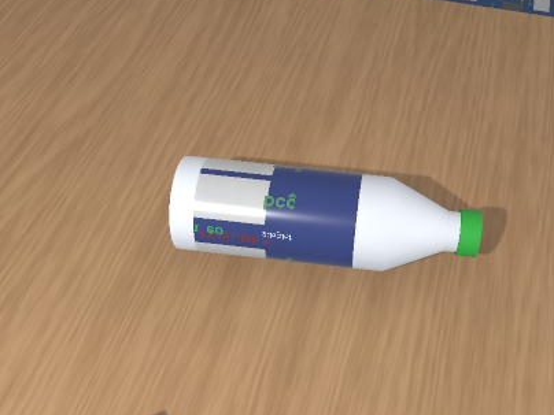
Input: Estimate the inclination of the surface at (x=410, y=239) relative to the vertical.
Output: about 27 degrees
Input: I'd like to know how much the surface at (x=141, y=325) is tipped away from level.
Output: about 0 degrees
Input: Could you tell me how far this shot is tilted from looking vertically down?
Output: about 43 degrees
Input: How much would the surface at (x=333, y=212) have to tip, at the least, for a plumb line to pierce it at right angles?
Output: about 35 degrees
